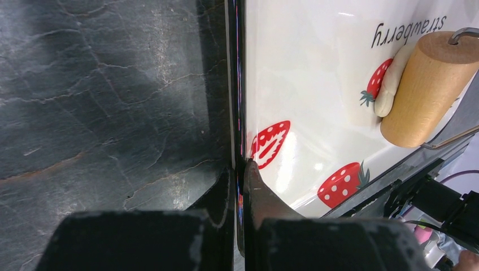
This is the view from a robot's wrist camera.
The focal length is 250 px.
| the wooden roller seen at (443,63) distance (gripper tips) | 153 millimeters. |
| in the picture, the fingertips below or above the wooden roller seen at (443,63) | Below. |
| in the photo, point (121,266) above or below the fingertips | Below. |
